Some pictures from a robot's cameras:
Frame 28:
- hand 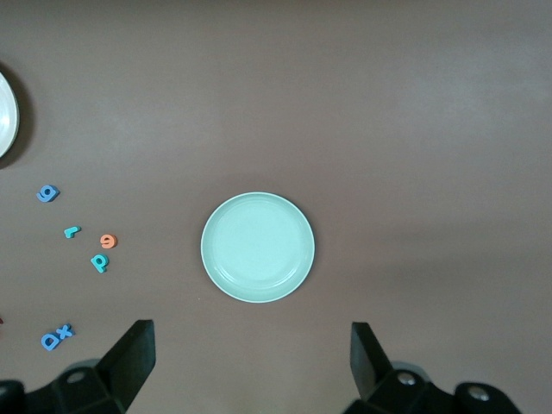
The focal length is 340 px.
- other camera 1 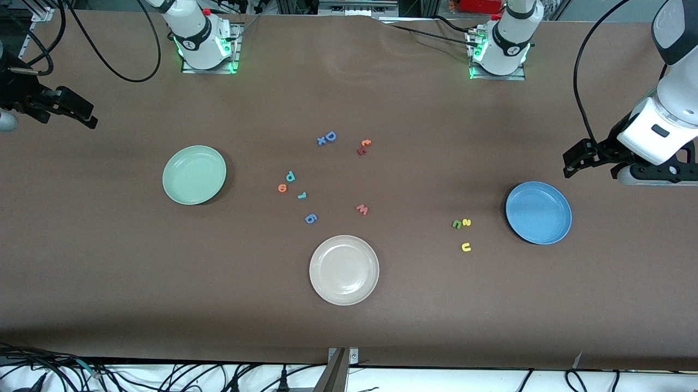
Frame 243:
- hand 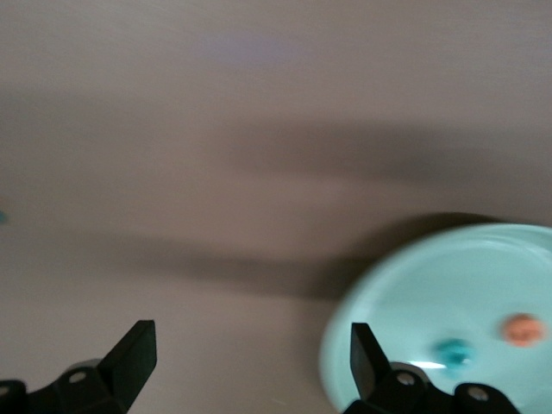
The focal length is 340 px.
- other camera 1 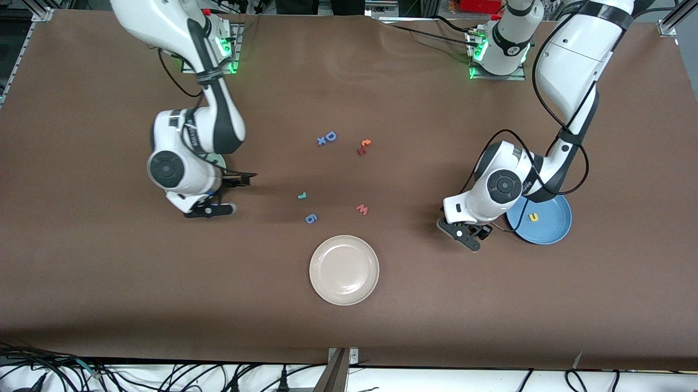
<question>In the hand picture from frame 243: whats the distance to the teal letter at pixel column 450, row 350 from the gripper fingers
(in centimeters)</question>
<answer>About 16.5 cm from the teal letter at pixel column 450, row 350.</answer>
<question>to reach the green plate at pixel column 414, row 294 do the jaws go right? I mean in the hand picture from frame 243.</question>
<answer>Yes.</answer>
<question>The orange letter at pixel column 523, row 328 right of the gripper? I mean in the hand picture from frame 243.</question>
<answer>Yes.</answer>
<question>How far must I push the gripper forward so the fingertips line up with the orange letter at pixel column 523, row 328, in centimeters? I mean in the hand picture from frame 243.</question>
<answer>6.9 cm ahead.</answer>
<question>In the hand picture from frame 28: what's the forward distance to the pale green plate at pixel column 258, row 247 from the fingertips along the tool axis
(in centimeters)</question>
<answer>43.3 cm forward.</answer>
